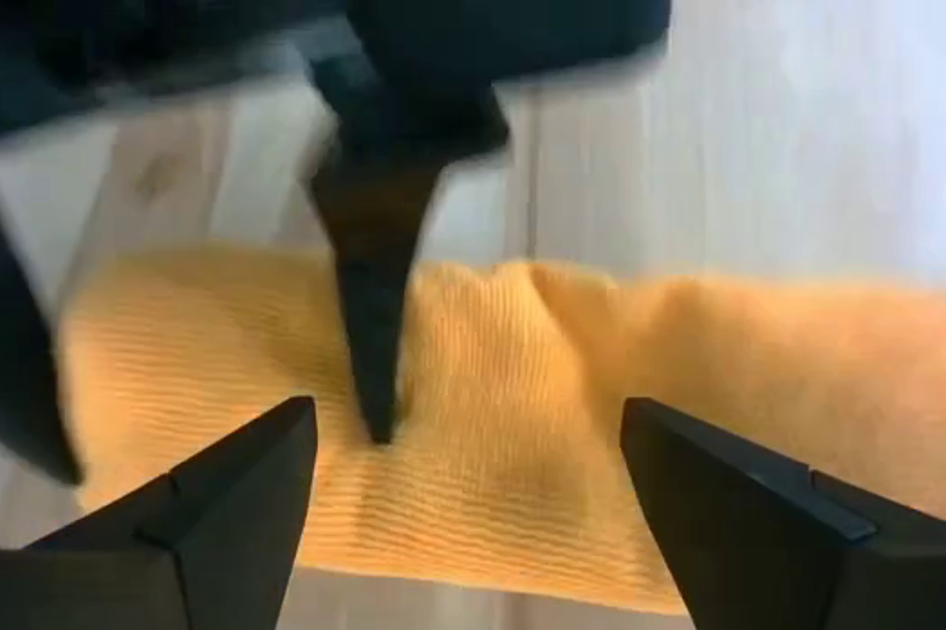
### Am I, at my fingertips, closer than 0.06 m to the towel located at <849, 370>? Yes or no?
No

